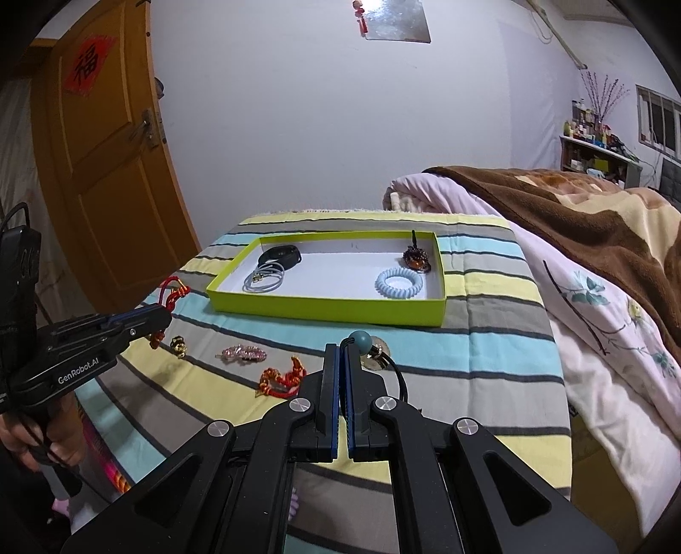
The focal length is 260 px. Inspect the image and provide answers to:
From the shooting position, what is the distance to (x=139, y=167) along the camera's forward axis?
79.7cm

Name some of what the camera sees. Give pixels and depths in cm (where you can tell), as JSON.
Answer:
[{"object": "orange door", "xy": [102, 162]}, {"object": "pink beaded hair clip", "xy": [245, 354], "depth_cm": 24.8}, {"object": "lime-green tray", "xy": [324, 307], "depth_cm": 26.2}, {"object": "blue spiral hair tie", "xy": [398, 284]}, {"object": "gold-black charm", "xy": [179, 345], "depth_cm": 26.3}, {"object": "red knotted cord charm", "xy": [173, 292]}]

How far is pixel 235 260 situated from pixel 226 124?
112.8 cm

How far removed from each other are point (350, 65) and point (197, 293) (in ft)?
4.339

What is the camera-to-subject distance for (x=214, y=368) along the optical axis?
240 millimetres

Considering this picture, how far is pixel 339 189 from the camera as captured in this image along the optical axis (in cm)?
136.9

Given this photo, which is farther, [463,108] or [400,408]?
[463,108]

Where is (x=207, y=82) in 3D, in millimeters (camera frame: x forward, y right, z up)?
(897, -663, 1024)

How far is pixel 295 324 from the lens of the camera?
0.912 ft

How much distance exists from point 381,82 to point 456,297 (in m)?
1.338

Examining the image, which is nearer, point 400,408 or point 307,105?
point 400,408

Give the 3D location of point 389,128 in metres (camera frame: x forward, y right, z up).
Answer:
(1.212, 0.274, 0.848)

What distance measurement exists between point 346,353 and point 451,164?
162.8 centimetres

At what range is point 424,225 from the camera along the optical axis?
1.409 feet

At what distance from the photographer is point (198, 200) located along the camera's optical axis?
4.106 feet

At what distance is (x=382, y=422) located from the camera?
0.230 feet

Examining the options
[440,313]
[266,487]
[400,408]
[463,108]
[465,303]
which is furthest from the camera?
[463,108]

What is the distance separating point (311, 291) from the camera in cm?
32.2
